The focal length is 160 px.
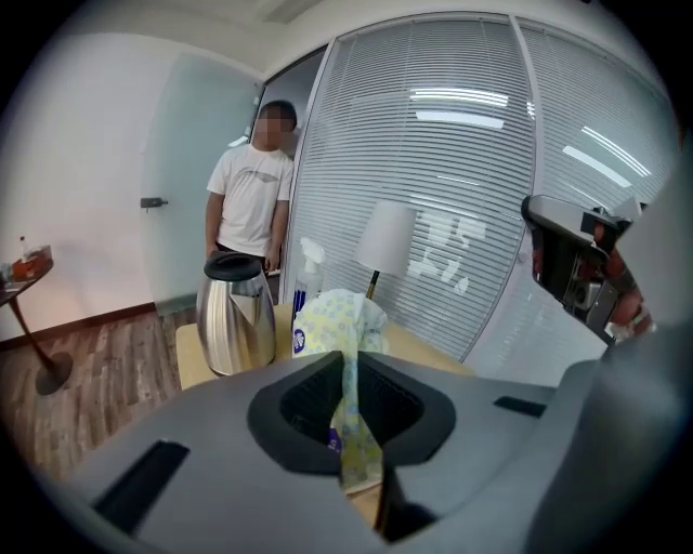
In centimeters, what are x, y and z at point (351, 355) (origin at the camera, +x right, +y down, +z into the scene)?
(0.3, 5.3, 10.0)

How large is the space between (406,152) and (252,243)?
901mm

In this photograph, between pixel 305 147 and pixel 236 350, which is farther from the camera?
pixel 305 147

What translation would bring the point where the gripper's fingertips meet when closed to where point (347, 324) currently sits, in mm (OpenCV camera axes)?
(-8, -19, -1)

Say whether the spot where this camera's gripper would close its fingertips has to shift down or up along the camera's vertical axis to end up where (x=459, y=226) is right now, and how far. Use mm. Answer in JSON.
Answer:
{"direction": "up", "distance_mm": 223}

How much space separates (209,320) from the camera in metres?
0.211

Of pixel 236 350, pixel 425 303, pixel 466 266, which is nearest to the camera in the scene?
pixel 236 350

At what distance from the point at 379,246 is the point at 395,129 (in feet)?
1.908

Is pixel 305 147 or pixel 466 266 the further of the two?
pixel 305 147

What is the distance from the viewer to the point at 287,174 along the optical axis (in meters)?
0.827

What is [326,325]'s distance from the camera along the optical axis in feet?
0.360

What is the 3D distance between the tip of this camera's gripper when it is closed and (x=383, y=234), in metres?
0.333

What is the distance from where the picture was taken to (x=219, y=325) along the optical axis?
21.4cm

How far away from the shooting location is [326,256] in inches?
33.49

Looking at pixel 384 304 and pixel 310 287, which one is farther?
pixel 384 304

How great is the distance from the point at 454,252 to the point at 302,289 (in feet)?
1.733

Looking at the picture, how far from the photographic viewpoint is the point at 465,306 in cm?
52.4

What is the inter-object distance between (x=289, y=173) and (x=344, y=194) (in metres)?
0.392

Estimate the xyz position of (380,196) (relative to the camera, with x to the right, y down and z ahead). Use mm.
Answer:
(144, -331, 645)

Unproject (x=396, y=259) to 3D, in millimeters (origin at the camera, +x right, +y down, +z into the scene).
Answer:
(129, -39, 407)

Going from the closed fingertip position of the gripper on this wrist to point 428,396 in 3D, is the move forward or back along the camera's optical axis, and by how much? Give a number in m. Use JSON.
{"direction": "back", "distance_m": 0.054}

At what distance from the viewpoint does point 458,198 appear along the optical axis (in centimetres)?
48.4

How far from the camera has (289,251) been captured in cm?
101.0

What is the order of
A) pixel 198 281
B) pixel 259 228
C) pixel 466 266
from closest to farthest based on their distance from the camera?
pixel 466 266, pixel 259 228, pixel 198 281

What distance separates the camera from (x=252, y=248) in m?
0.870

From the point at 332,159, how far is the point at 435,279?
0.754 meters

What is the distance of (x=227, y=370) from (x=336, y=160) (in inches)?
36.13
